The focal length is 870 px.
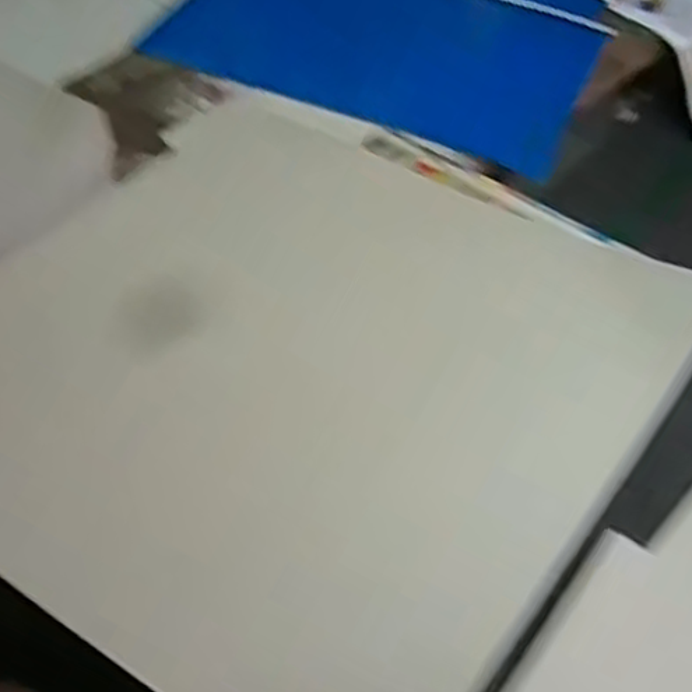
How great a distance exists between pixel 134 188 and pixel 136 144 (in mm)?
110

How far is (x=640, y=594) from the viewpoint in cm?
69.1

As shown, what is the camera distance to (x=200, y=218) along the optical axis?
0.713 metres

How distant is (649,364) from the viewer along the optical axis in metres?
0.602

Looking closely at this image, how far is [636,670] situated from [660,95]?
822 millimetres

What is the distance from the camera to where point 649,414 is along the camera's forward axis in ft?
1.888

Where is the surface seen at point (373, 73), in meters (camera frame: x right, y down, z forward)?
(0.038, -0.358, 1.229)

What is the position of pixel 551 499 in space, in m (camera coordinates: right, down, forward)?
(0.125, 0.094, 0.520)

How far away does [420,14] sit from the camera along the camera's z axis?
118.6cm

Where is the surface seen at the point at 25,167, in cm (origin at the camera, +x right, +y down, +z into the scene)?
(-23.7, -12.9, 67.1)

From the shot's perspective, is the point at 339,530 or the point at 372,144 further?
the point at 372,144

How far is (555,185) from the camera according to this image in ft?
3.445

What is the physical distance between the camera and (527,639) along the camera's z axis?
60.8 cm

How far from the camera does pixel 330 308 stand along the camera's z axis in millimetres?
660

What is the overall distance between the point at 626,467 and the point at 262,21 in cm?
85.0

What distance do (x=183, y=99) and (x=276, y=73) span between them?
1.215ft

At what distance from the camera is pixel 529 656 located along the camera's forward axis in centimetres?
59.6

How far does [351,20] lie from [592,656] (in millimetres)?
862

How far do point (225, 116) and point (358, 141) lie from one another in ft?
0.434

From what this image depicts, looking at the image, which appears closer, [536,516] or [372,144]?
[536,516]
